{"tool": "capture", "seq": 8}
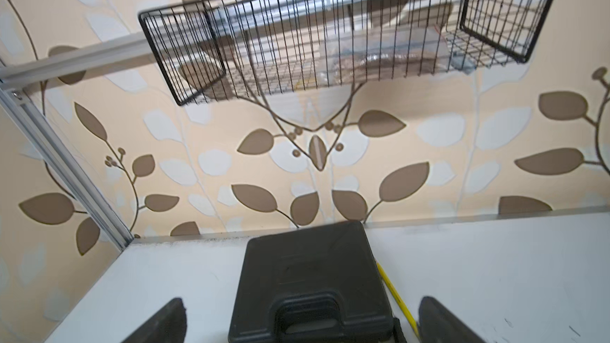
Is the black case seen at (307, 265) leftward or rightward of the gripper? right
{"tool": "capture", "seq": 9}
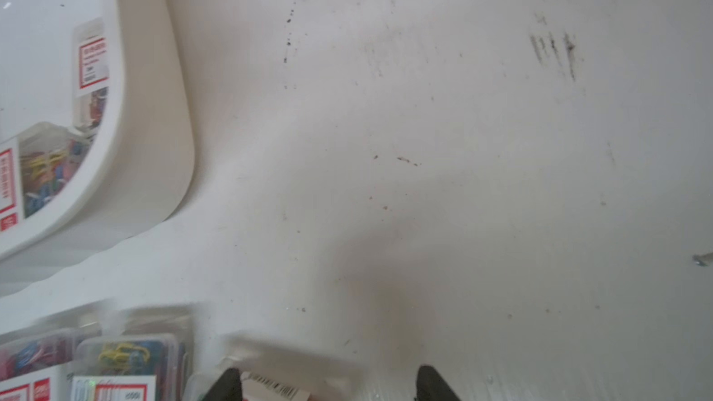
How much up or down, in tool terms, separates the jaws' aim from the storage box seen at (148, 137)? up 5.5 cm
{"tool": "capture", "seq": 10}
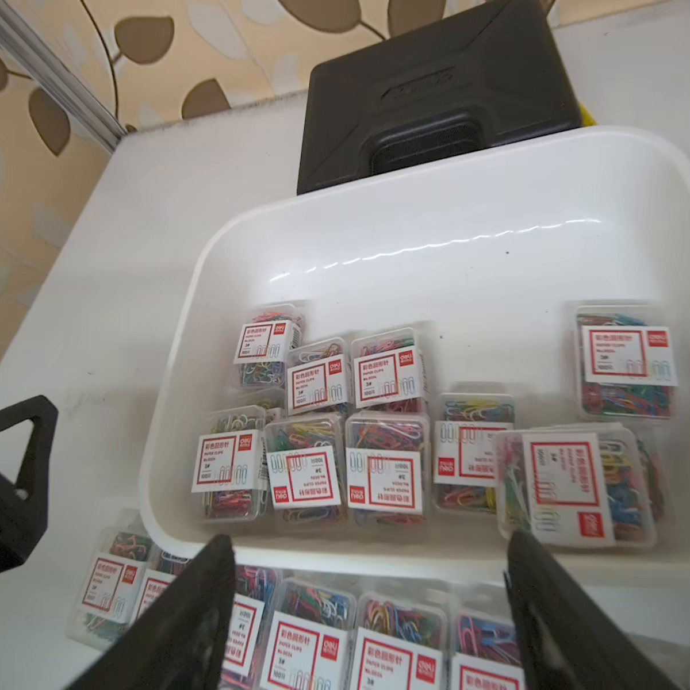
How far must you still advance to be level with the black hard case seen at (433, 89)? around 33.5 cm
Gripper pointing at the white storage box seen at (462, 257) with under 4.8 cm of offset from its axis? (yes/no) no
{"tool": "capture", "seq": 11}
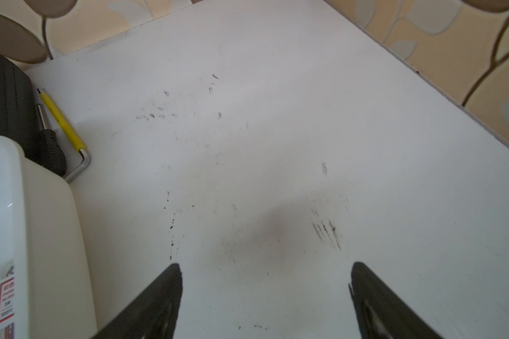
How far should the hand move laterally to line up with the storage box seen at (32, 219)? left 17.2 cm
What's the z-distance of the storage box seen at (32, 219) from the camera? around 15.0 cm
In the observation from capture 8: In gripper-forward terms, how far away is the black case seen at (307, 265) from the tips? around 23.1 cm
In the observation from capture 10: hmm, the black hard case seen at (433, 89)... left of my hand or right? right
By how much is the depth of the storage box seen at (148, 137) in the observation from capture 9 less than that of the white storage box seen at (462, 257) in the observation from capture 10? 18.5 cm
